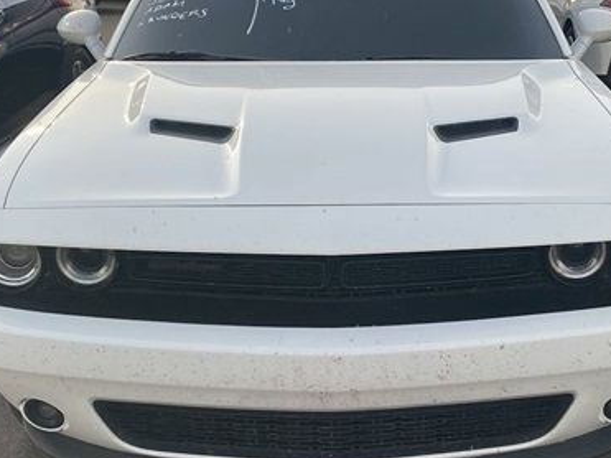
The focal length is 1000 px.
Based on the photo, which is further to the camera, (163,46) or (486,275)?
(163,46)

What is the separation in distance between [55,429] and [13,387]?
17 centimetres

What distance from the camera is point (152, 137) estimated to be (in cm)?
304

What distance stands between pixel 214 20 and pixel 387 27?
675 millimetres

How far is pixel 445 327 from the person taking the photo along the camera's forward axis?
8.32 ft

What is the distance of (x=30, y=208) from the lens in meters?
2.71

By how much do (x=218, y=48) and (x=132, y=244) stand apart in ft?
4.74

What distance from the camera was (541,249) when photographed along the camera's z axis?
8.57ft

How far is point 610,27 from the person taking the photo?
166 inches

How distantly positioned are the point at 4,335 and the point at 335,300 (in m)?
0.87

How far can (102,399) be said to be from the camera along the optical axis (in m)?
2.66

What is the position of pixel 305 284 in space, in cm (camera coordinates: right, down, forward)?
(0, 14, 259)

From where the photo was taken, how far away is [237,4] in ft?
13.1

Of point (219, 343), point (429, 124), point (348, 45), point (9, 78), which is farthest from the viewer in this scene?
point (9, 78)

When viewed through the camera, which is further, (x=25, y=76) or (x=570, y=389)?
(x=25, y=76)

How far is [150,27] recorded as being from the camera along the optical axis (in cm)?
401

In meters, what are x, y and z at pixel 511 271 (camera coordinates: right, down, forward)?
(0.54, 0.11, 2.62)

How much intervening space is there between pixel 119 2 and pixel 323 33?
13136 millimetres

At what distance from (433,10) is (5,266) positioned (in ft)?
6.64

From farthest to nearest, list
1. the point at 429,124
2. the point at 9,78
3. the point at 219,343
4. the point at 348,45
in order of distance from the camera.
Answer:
the point at 9,78, the point at 348,45, the point at 429,124, the point at 219,343

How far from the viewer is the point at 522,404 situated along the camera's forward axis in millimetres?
2629

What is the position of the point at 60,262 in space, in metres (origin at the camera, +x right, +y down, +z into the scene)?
(-0.65, 0.09, 2.70)

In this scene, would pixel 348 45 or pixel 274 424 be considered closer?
pixel 274 424
